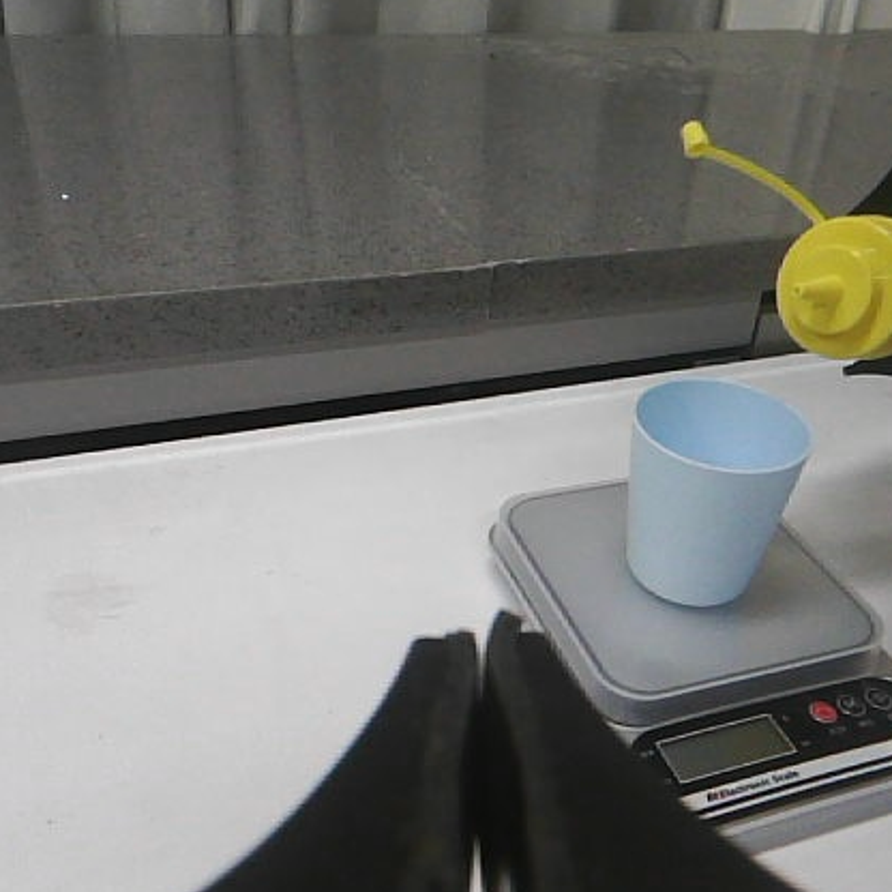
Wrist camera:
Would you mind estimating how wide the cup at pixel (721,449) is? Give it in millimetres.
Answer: 66 mm, roughly.
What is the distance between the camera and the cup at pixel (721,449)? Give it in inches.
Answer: 19.0 in.
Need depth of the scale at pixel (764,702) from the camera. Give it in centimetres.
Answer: 44.9 cm or so.
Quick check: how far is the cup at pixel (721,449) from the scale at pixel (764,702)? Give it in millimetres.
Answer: roughly 113 mm
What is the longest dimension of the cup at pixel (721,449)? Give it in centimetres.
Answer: About 9.9 cm, I think.
